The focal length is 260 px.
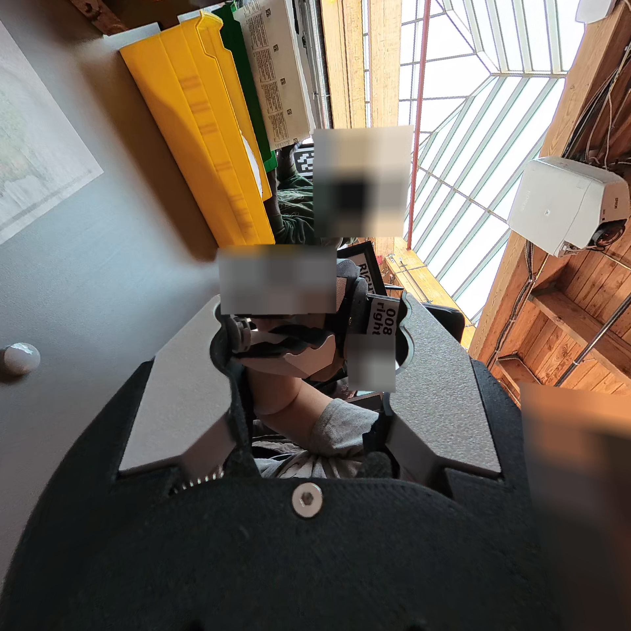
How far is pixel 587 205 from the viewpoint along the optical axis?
1628 mm

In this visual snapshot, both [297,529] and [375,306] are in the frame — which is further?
[375,306]

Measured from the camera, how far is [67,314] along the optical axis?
0.545ft

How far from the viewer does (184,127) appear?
34.5cm

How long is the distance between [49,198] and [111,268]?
5.7cm

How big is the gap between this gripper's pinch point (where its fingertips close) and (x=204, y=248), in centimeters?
32.8

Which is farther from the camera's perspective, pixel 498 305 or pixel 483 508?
pixel 498 305

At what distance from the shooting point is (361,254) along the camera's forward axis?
68.3cm

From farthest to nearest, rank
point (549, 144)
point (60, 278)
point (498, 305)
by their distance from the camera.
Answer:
point (498, 305) > point (549, 144) > point (60, 278)

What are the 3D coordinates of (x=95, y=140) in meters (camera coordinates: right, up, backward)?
(-0.188, 0.150, -0.227)

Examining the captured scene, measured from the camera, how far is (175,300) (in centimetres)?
29.6

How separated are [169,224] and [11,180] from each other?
174mm

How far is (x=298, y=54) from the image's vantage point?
0.55 meters

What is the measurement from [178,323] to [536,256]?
3.41m

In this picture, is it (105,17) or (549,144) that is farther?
(549,144)

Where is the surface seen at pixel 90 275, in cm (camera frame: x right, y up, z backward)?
(-16.2, 2.9, -19.1)

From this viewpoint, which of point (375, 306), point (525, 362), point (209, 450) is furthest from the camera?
point (525, 362)

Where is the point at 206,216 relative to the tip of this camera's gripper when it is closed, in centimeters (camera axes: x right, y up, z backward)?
(-17.7, 14.8, -27.8)

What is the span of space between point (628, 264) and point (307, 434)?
10.780ft

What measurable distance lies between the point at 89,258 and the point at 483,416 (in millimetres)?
252

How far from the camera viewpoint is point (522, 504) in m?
0.05

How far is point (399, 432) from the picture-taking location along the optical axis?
68mm

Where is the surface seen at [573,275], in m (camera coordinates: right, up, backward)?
(2.667, 0.416, -2.735)

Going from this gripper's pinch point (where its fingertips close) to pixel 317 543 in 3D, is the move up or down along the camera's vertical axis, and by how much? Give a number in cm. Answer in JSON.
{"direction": "down", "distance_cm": 5.3}

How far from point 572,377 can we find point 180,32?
4146 mm

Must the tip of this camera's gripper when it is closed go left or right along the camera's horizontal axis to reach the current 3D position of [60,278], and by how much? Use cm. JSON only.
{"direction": "left", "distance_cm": 16.0}

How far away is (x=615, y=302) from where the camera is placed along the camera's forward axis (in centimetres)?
240.4
